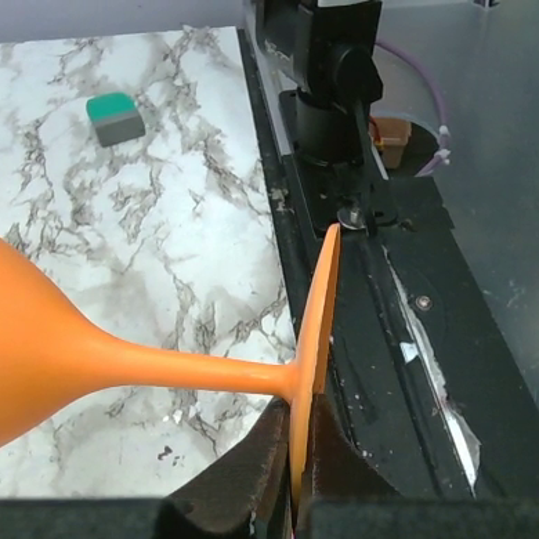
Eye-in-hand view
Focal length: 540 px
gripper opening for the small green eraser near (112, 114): 41 millimetres
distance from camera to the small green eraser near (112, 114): 495 millimetres
